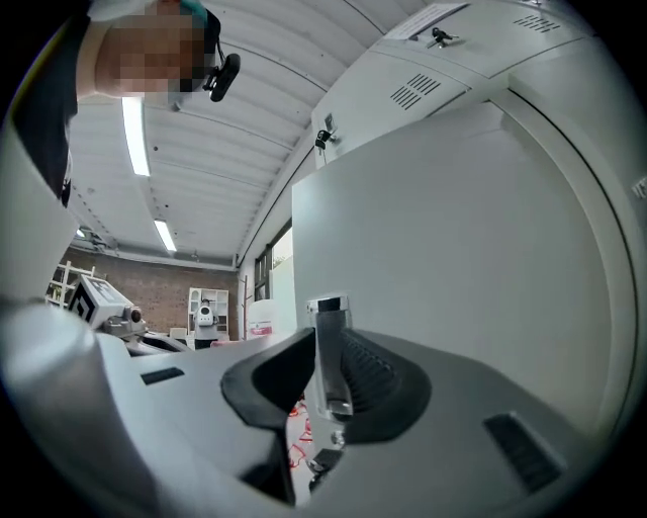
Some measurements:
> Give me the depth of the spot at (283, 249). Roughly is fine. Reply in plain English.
The spot at (283, 249) is at a depth of 270 centimeters.
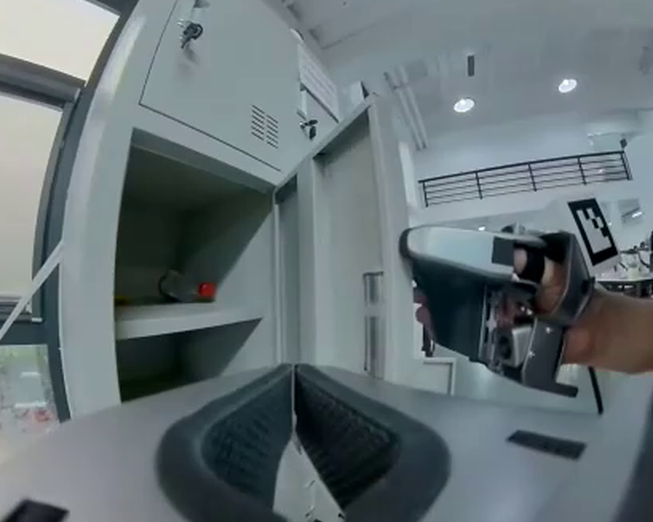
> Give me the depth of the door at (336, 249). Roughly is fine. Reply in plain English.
The door at (336, 249) is at a depth of 24 centimeters.
